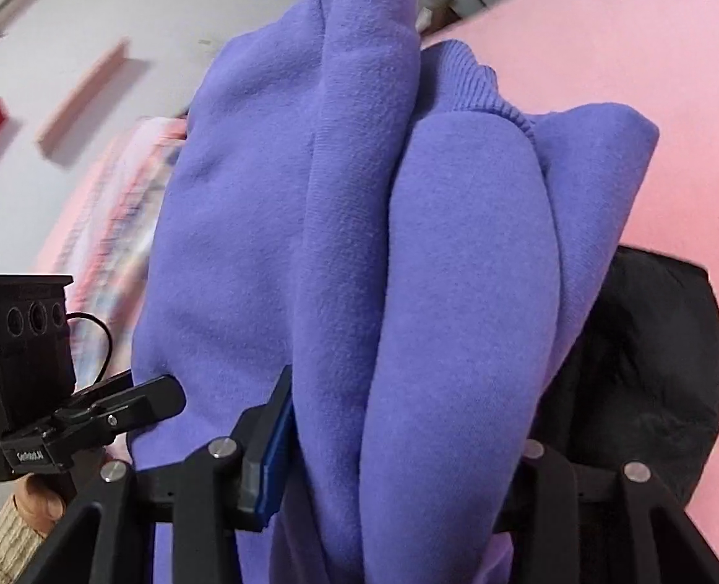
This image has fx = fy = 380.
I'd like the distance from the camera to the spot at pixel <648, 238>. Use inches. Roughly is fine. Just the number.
11
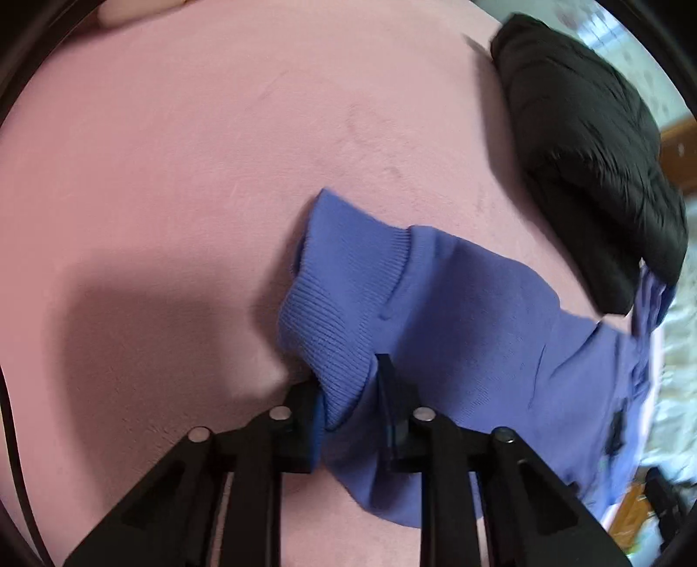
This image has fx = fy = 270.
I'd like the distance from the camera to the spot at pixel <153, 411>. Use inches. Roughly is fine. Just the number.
3
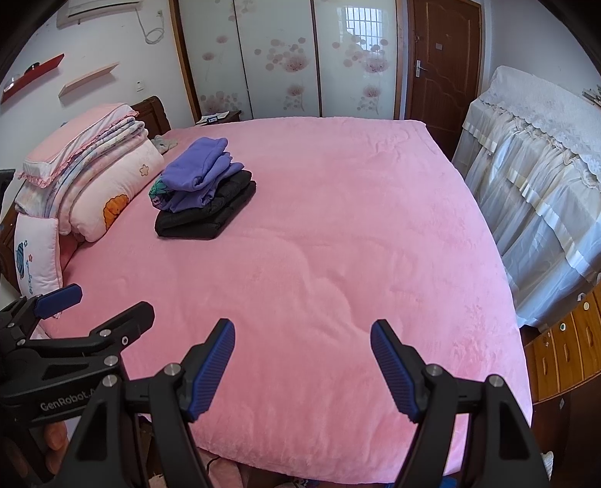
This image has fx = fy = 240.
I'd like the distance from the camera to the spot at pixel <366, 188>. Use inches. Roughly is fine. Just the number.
30
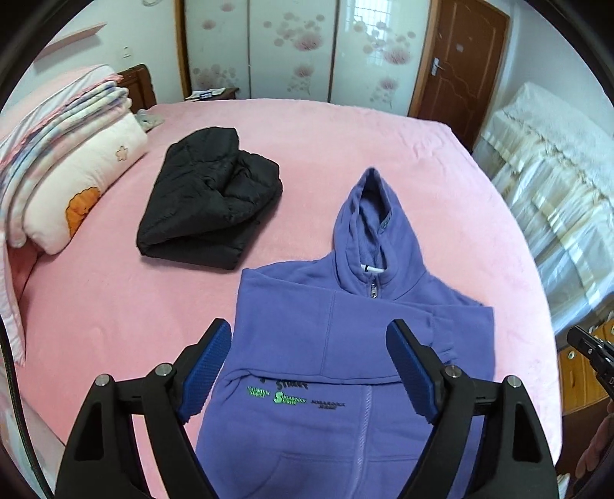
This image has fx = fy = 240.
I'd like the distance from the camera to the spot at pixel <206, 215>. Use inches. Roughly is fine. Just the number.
15
